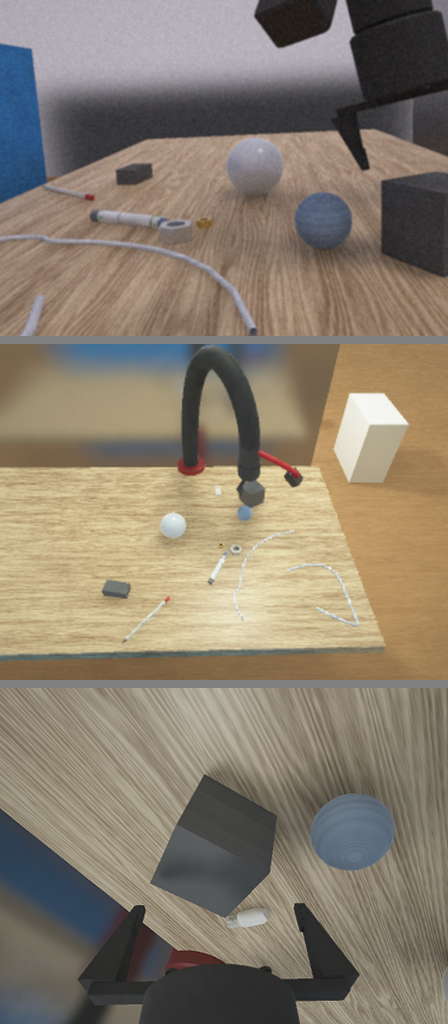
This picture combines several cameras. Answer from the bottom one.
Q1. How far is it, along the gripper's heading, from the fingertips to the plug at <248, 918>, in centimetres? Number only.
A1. 5.7

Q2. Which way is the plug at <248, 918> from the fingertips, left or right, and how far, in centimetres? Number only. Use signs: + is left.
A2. -2.5

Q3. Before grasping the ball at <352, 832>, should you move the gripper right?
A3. Yes

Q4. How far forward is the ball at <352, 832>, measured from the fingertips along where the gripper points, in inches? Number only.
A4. 0.5

